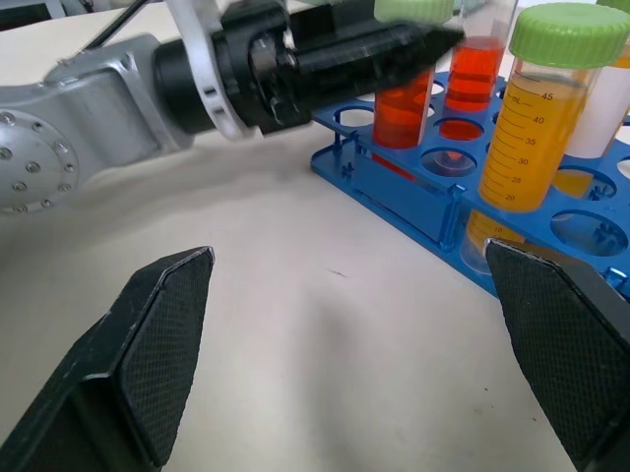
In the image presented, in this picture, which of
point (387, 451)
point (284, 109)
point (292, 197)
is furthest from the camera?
point (292, 197)

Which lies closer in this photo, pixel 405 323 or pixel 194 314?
pixel 194 314

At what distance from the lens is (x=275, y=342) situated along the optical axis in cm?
17.2

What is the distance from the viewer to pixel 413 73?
17.1cm

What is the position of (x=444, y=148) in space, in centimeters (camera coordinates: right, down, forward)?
(7.1, -4.5, 20.4)

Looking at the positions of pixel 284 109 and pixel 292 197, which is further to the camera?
pixel 292 197

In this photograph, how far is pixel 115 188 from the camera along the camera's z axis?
0.26 m

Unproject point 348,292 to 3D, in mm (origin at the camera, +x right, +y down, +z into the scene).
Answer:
(19, 29, 193)

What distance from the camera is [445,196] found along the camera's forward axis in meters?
0.18

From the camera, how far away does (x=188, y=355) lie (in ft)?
0.27

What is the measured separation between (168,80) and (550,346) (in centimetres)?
18.3

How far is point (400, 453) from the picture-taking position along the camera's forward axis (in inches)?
5.33

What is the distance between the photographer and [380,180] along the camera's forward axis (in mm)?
216

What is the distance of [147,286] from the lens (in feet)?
0.23

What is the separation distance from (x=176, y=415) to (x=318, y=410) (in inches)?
3.45

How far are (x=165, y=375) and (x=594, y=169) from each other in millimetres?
210

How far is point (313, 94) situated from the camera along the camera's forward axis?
0.574 ft

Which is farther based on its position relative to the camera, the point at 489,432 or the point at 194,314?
the point at 489,432

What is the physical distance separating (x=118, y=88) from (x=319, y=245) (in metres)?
0.13

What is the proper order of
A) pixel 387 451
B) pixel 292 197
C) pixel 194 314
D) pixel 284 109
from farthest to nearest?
pixel 292 197
pixel 284 109
pixel 387 451
pixel 194 314

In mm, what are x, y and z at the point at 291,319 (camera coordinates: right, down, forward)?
(-8, 40, 181)

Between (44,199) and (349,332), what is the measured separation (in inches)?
6.42

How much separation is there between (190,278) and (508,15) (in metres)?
0.22
